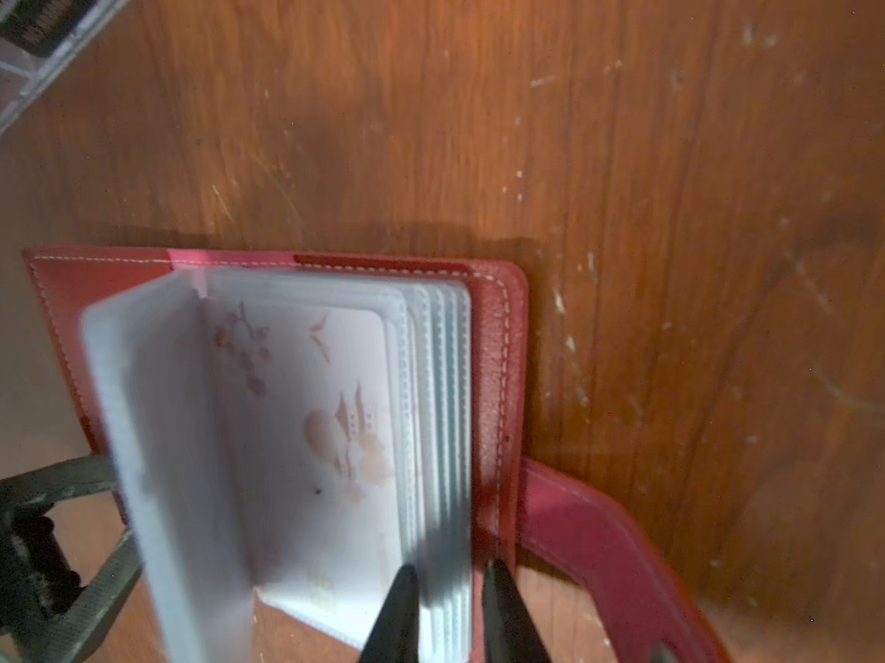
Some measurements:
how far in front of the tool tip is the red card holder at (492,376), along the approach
12 millimeters
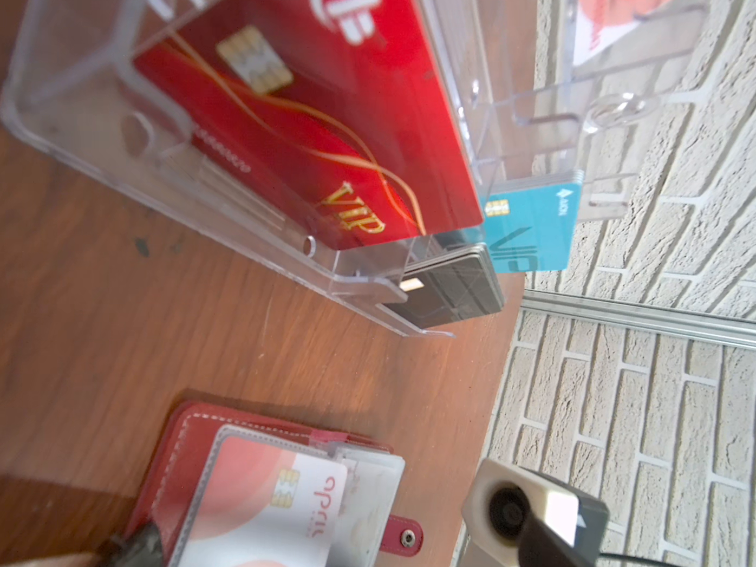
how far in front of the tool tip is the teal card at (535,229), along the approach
89 millimeters
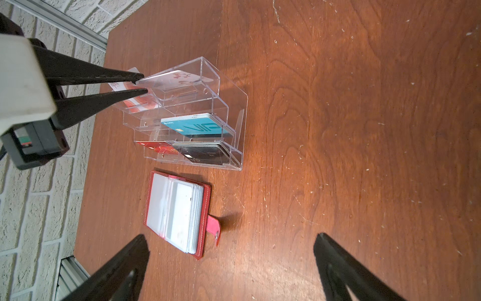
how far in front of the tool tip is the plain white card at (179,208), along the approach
141 millimeters
